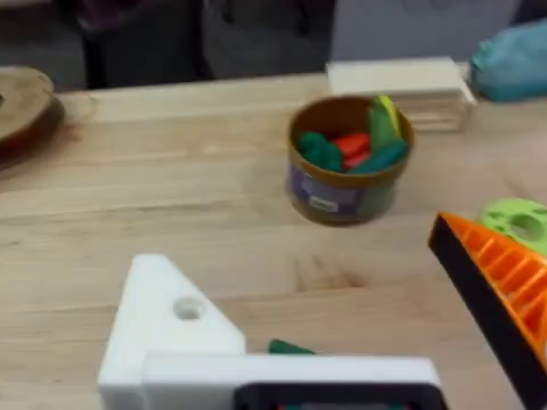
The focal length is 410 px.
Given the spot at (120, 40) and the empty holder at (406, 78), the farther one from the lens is the spot at (120, 40).
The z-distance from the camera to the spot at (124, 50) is 37.5 inches.
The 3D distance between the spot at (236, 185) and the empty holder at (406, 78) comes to 11.4 inches.
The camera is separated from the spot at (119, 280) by 18.1 inches.
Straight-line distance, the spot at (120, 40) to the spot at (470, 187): 31.0 inches.
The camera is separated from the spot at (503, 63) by 24.3 inches.
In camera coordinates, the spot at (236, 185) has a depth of 21.7 inches.
